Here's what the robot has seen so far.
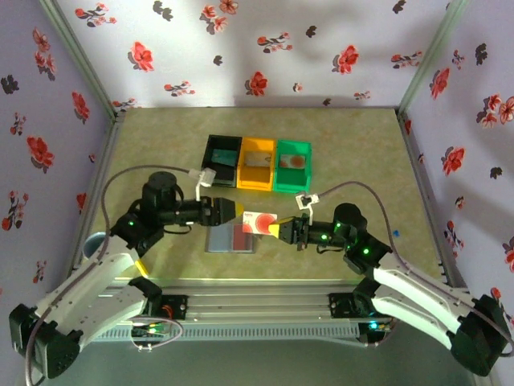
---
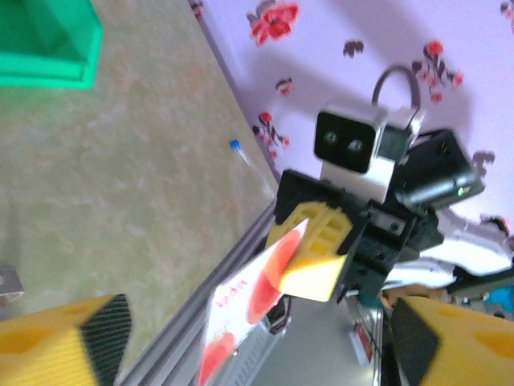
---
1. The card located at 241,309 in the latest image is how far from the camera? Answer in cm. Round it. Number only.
14
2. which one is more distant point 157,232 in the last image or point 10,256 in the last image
point 157,232 in the last image
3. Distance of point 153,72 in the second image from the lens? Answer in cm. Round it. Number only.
50
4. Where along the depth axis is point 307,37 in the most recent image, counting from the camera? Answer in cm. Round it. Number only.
67
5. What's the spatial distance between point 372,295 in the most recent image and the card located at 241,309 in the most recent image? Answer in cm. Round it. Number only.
13
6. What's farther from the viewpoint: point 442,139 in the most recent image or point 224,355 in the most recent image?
point 442,139 in the most recent image
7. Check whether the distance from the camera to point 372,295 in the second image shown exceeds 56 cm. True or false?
false
